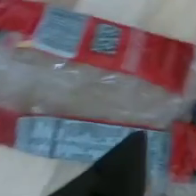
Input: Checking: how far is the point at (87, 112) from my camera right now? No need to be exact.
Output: The distance from the camera to the point at (87, 112) comes out to 0.23 meters.
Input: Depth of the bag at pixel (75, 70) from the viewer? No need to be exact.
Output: The bag at pixel (75, 70) lies at roughly 0.23 meters from the camera.
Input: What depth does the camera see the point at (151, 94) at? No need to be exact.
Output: The point at (151, 94) sits 0.23 meters from the camera.
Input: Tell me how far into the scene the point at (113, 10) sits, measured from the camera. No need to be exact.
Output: The point at (113, 10) is at a depth of 0.23 meters.
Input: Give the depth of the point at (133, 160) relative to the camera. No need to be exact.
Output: The point at (133, 160) has a depth from the camera of 0.08 meters.
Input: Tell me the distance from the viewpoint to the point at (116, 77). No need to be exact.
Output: Relative to the camera, the point at (116, 77) sits at a depth of 0.23 meters.
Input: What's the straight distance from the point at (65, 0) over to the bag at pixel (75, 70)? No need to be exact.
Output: distance from the point at (65, 0) to the bag at pixel (75, 70) is roughly 0.06 meters
